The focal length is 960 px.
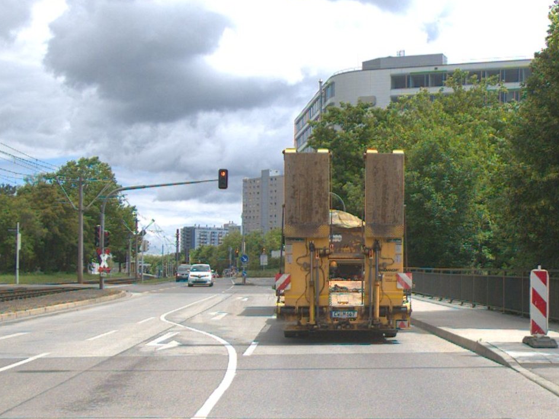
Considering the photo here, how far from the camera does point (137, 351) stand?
55.0ft

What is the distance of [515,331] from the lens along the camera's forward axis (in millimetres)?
18732

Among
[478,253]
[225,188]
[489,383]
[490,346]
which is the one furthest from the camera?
[478,253]

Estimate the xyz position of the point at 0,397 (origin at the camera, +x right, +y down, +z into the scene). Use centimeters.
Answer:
(-311, 202, 1098)

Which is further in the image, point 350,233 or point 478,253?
point 478,253

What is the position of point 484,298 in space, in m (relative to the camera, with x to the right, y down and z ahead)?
(6.39, 2.63, 29.38)

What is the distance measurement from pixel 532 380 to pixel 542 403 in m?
1.89

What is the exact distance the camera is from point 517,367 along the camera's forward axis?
43.5 feet

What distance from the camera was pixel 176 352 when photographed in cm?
1653

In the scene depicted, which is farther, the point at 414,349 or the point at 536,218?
the point at 536,218

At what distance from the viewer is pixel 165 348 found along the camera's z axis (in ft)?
57.2

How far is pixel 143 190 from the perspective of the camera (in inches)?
2096

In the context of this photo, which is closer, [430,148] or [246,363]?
[246,363]

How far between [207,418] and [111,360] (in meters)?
6.16

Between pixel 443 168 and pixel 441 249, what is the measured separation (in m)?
4.44

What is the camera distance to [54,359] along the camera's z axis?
15526 millimetres

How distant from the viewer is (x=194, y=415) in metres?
9.66

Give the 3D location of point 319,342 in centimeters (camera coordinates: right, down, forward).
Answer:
(78, 248, 1874)

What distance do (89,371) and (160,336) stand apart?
23.5 feet

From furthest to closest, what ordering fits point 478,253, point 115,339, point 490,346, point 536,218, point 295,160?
1. point 478,253
2. point 536,218
3. point 115,339
4. point 295,160
5. point 490,346

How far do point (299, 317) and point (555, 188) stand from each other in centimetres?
806

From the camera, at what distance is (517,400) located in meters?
10.4

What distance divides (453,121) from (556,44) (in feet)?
148
